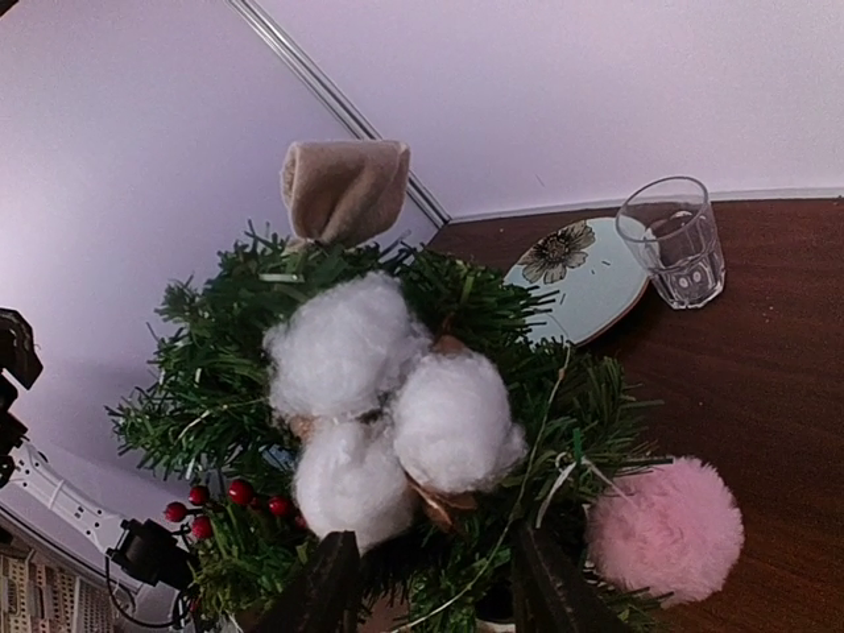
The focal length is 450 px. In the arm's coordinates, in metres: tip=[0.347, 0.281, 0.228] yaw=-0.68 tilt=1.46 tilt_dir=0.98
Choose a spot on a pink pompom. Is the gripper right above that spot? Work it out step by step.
Pink pompom: at (673, 541)
Spot straight below the gripper: below the picture
Offset right in the picture ≈ 0.043 m
Offset up in the picture ≈ 0.009 m
Picture right, in the arm's axes = (cos(yaw), sin(yaw)) = (cos(-0.68), sin(-0.68)) = (0.778, -0.629)
Picture up, in the arm's axes = (-sin(yaw), cos(yaw)) = (0.629, 0.778)
Move = offset right * picture right + offset up * picture up = 0.043 * (0.778, -0.629) + 0.009 * (0.629, 0.778) = (0.039, -0.020) m
New position = tip + move = (0.347, 0.281) + (0.039, -0.020) = (0.386, 0.261) m
Distance to move = sqrt(0.039^2 + (-0.020)^2) = 0.044 m
Lined up (within 0.02 m)? 0.044 >= 0.02, so no
